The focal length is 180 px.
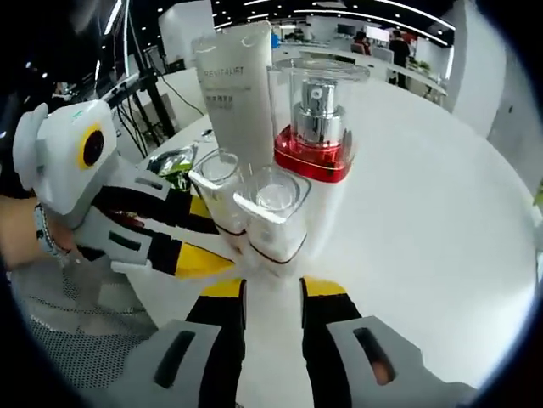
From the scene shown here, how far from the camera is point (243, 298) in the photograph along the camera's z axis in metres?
0.08

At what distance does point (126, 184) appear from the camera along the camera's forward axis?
110mm

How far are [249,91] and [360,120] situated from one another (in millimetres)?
365

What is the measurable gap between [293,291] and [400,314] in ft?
0.40

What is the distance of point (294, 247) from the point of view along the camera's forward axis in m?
0.09

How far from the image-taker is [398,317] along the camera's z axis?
119 millimetres

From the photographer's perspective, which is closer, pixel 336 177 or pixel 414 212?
pixel 336 177

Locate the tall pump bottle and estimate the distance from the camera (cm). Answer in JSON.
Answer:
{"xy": [314, 127], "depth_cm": 6.8}

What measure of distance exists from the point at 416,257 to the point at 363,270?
0.249ft

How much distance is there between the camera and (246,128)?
0.332 ft

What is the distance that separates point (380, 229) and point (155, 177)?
24.3cm

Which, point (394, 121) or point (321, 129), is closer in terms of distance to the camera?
point (321, 129)

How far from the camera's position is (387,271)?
15.3 cm

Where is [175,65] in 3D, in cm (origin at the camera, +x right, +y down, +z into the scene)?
(-215.1, -296.7, 265.8)

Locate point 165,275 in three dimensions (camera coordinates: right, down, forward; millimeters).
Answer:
(-127, 88, 170)

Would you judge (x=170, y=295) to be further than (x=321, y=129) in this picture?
Yes

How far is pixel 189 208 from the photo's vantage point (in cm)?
13.8

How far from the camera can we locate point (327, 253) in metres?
0.18
